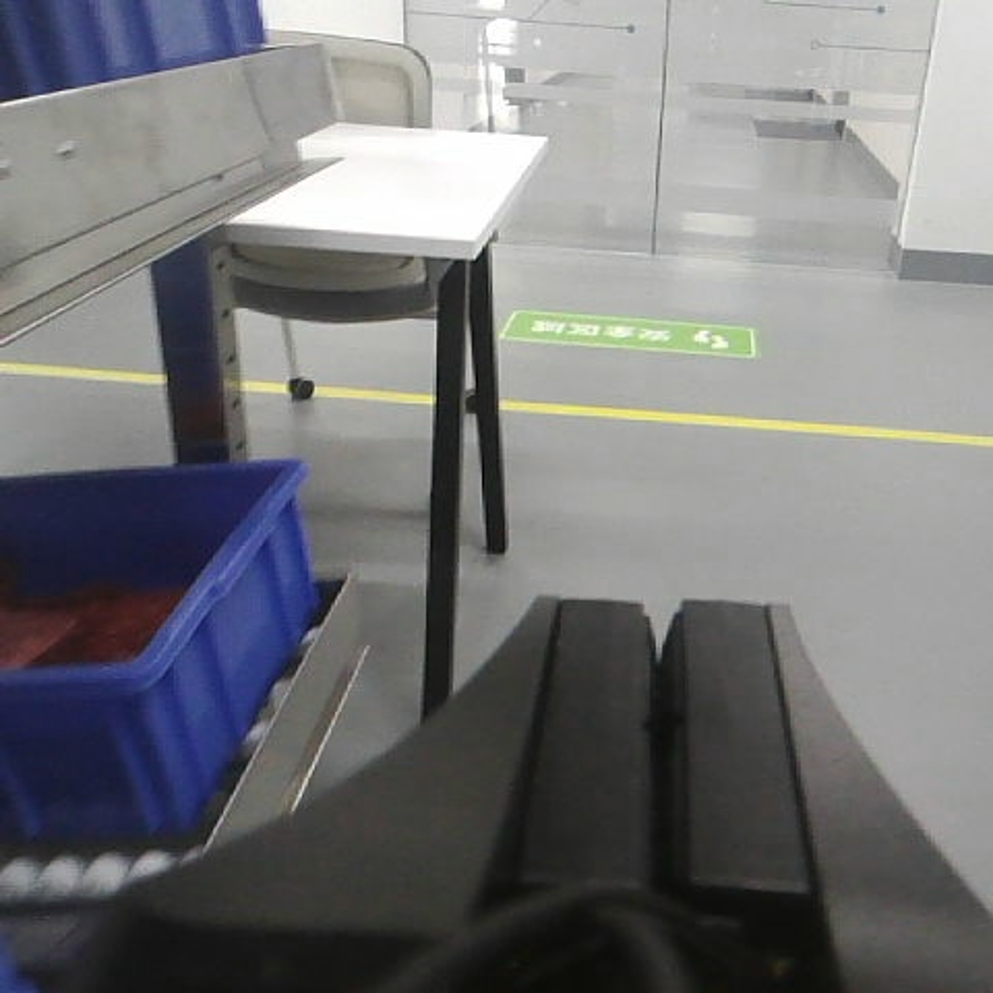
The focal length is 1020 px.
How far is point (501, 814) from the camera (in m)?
0.078
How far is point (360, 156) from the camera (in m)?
1.557
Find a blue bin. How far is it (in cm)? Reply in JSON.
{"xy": [112, 745], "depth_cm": 83.1}
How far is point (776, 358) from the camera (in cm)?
307.4
